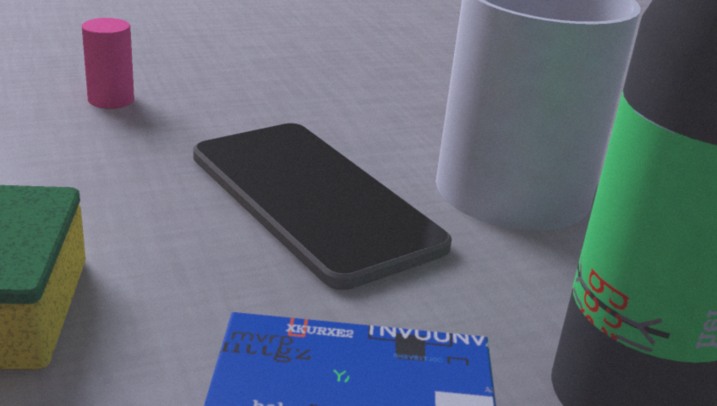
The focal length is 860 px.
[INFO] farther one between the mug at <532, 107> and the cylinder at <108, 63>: cylinder
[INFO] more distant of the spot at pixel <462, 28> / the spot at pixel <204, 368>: spot at pixel <462, 28>
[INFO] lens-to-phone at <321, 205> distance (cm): 40.3
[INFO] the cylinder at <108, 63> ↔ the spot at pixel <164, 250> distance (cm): 15.5
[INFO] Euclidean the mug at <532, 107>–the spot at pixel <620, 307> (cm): 13.2
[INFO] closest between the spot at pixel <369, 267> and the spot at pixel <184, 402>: spot at pixel <184, 402>
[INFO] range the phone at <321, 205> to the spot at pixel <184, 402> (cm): 13.4
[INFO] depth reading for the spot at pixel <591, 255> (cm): 28.5
